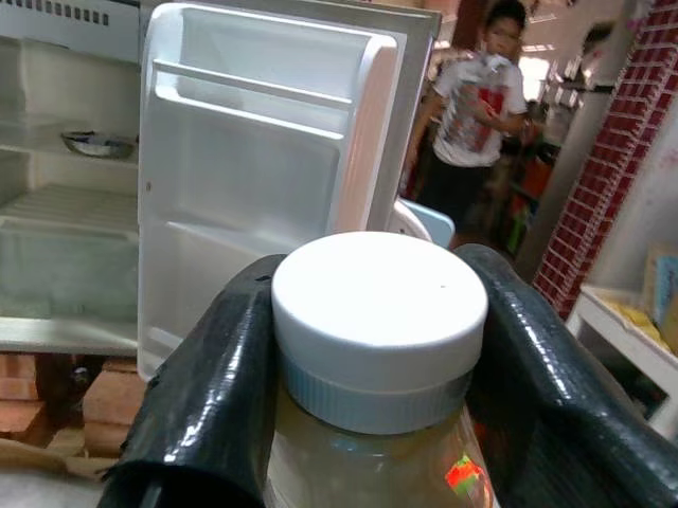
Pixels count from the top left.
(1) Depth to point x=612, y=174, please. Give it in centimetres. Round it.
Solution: 129 cm
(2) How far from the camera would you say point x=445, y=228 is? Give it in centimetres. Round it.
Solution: 103 cm
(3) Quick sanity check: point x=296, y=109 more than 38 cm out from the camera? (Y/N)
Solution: Y
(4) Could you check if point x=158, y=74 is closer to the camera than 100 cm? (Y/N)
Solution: Y
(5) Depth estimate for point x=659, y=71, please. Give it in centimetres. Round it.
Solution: 120 cm
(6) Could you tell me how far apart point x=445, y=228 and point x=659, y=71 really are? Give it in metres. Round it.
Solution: 0.80 m
